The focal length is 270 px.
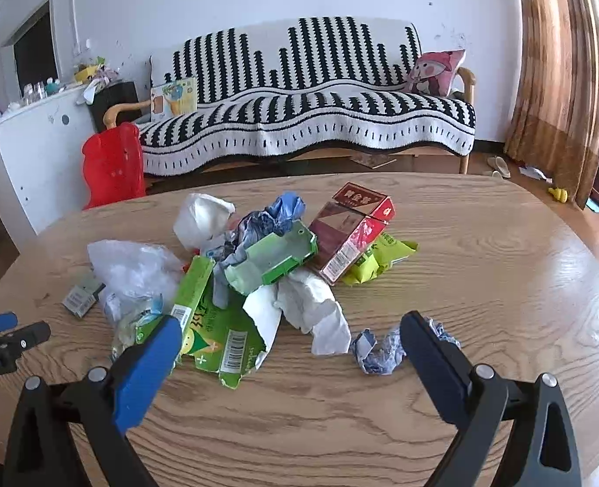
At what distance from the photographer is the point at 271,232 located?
9.23 inches

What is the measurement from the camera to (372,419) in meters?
0.158

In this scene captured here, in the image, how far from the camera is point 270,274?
208 mm

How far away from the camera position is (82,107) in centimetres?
107.8

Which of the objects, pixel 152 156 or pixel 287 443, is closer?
pixel 287 443

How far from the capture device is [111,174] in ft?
2.909

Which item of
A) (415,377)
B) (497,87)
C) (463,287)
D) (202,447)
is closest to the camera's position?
(202,447)

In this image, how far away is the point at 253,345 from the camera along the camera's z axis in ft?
0.693

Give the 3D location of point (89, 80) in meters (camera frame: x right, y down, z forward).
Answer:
(-1.303, -1.026, 1.047)

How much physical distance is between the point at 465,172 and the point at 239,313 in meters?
1.263

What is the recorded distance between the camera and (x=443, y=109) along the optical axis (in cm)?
85.2

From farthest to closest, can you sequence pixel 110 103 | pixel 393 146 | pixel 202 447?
pixel 110 103, pixel 393 146, pixel 202 447

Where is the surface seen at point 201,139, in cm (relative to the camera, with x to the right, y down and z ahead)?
(-36.9, -39.4, 91.2)

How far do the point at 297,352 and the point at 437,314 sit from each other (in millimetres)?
132

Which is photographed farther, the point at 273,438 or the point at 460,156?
the point at 460,156

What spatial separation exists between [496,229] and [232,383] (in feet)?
1.214

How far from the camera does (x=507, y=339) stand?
18.2cm

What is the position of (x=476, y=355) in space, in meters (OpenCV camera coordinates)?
(0.153, 0.096, 0.180)

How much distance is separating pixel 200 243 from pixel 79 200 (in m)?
1.447

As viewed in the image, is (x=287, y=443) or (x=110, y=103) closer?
(x=287, y=443)

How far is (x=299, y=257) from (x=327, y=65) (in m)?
1.365

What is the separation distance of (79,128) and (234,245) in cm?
166.8

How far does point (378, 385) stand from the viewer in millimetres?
178
